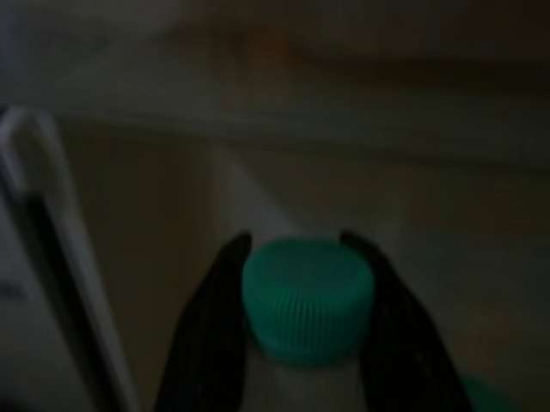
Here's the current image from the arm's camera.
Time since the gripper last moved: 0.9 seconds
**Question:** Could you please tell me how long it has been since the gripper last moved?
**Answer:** 0.9 seconds

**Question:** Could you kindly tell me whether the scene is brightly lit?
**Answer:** No, the scene is very dark.

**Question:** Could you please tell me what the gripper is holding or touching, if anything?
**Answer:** The gripper is holding a bottle-like object with a ridged green cap.

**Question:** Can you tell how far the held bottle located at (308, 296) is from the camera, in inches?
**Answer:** 2.7 inches

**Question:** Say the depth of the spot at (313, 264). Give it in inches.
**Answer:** 3.0 inches

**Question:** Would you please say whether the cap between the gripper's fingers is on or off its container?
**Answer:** The cap appears to be on its container.

